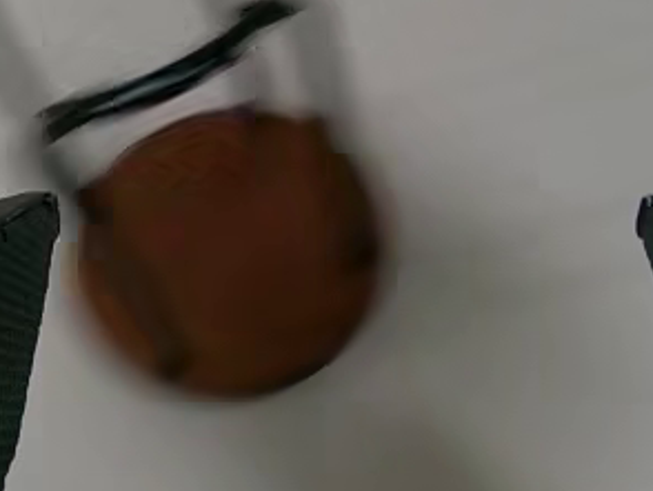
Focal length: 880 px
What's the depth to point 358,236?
28.8cm, roughly.
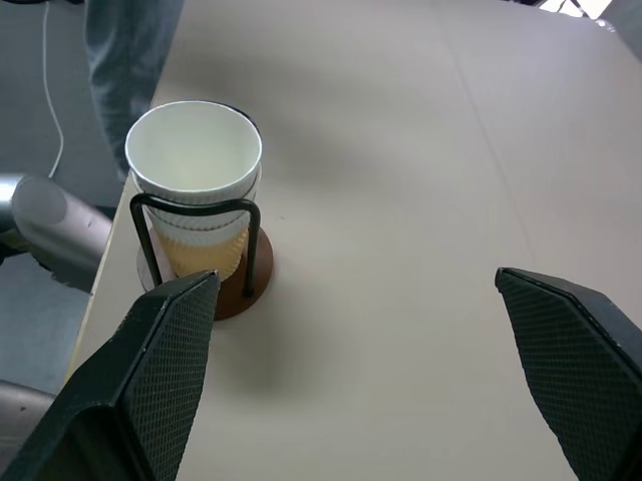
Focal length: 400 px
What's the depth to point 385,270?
34.1cm, roughly.
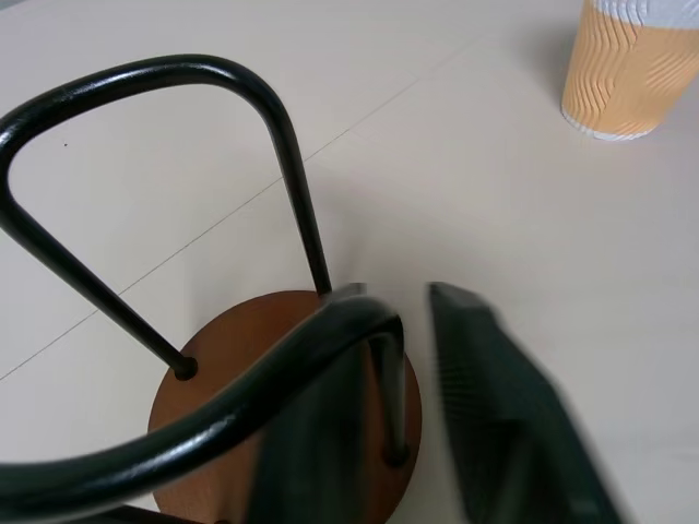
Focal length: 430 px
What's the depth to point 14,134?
7.6cm, roughly.
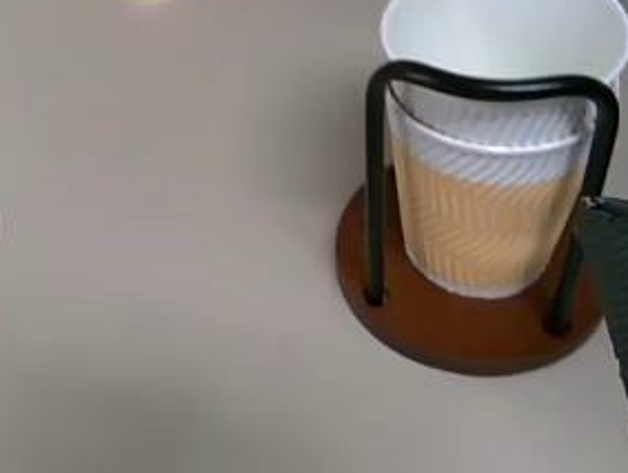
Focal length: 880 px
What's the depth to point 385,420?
30.9cm, roughly.
